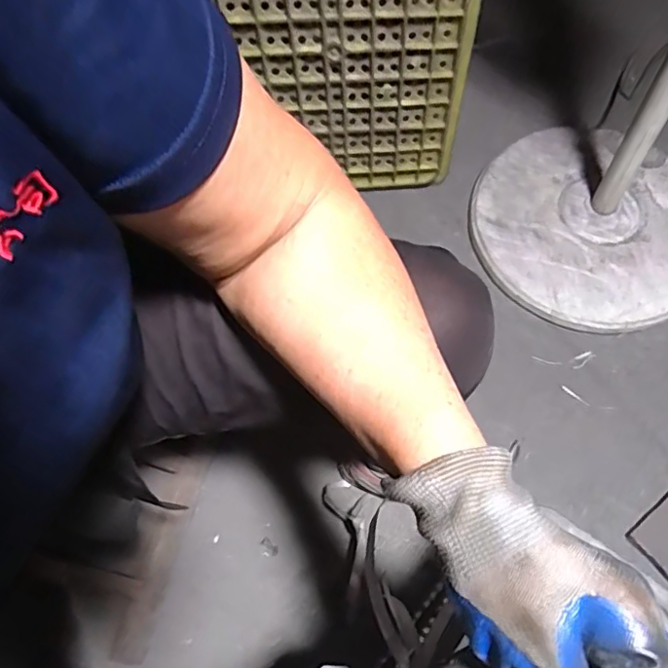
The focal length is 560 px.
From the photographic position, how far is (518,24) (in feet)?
3.95

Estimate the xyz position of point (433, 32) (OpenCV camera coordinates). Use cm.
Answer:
(12.5, -35.3, 72.5)

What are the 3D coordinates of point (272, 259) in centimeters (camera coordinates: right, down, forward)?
(-3.0, -3.5, 29.8)

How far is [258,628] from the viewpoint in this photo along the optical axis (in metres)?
0.65

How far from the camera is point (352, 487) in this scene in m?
0.72

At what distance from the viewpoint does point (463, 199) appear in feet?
3.65

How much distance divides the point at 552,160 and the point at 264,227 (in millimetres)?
787

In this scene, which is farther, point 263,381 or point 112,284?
point 263,381

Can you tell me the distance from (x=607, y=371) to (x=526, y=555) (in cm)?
66.2

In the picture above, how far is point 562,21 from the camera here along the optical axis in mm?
1175

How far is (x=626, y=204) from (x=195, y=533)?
0.79 m

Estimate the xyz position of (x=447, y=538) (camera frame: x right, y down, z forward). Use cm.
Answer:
(4.8, 8.7, 22.1)

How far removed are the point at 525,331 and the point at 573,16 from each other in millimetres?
734

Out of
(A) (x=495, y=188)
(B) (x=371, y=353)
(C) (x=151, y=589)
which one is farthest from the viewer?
(A) (x=495, y=188)

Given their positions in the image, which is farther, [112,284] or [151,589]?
[151,589]

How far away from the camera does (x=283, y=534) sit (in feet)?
2.30

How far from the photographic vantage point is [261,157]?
26.4 centimetres

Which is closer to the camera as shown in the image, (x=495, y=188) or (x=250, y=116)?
(x=250, y=116)

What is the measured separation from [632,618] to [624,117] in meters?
0.96

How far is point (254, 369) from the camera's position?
1.194ft

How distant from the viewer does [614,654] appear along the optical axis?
0.19 metres

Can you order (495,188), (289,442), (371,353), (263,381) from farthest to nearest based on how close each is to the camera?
(495,188)
(289,442)
(263,381)
(371,353)
